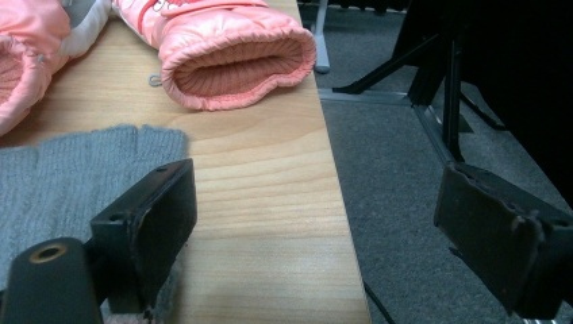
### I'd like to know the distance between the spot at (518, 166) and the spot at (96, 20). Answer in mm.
about 1302 mm

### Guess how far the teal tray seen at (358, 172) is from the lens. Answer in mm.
not in frame

